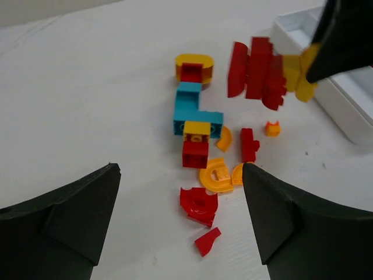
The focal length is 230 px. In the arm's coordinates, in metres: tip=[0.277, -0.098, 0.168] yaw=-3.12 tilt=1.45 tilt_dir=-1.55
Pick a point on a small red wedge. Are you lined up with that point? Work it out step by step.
Small red wedge: at (207, 240)
Going straight down, the gripper lands at: (189, 221)
Gap right in the image ≈ 0.019 m
Gap up in the image ≈ -0.023 m
Image right, in the arm's axes = (cos(yaw), sin(yaw)) = (cos(-3.12), sin(-3.12)) = (-1.000, -0.022)
Image up, in the arm's axes = (-sin(yaw), cos(yaw)) = (0.022, -1.000)
Move = gap right × image right + gap up × image up = 0.019 × (-1.000, -0.022) + (-0.023) × (0.022, -1.000) = (-0.020, 0.023) m
Target = tip + move = (0.277, -0.098) + (-0.020, 0.023) = (0.257, -0.075) m
Length of the move = √((-0.020)² + 0.023²) = 0.030 m
Lined up (within 0.02 m)? 0.030 ≥ 0.02, so no
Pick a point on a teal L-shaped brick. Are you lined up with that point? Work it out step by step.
Teal L-shaped brick: at (189, 113)
Going straight down, the gripper lands at: (189, 221)
Gap right in the image ≈ 0.004 m
Gap up in the image ≈ 0.119 m
Image right, in the arm's axes = (cos(yaw), sin(yaw)) = (cos(-3.12), sin(-3.12)) = (-1.000, -0.022)
Image up, in the arm's axes = (-sin(yaw), cos(yaw)) = (0.022, -1.000)
Move = gap right × image right + gap up × image up = 0.004 × (-1.000, -0.022) + 0.119 × (0.022, -1.000) = (-0.001, -0.119) m
Target = tip + move = (0.277, -0.098) + (-0.001, -0.119) = (0.276, -0.217) m
Length of the move = √((-0.001)² + (-0.119)²) = 0.119 m
Lined up (within 0.02 m)? 0.119 ≥ 0.02, so no
